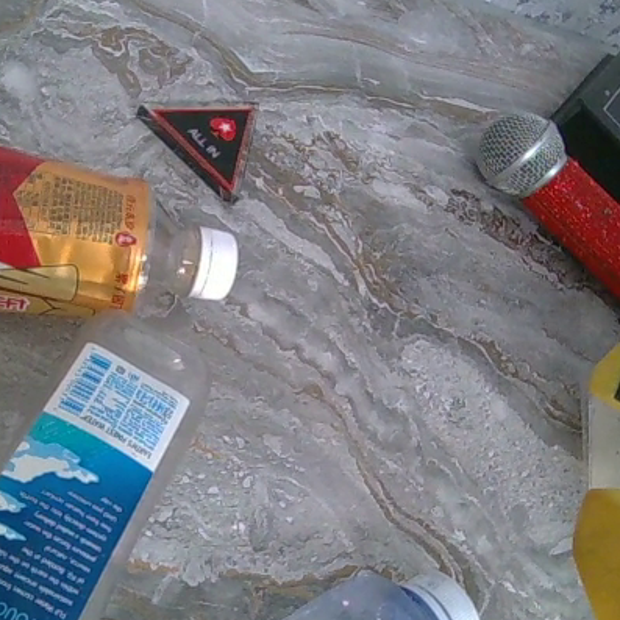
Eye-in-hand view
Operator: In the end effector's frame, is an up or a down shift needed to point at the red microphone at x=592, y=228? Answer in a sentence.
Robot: For pointing at the red microphone at x=592, y=228, the required vertical shift in the gripper's own frame is down.
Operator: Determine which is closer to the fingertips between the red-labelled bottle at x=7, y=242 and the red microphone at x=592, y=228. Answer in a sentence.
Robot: Given the red-labelled bottle at x=7, y=242 and the red microphone at x=592, y=228, the closer one to the gripper is the red-labelled bottle.
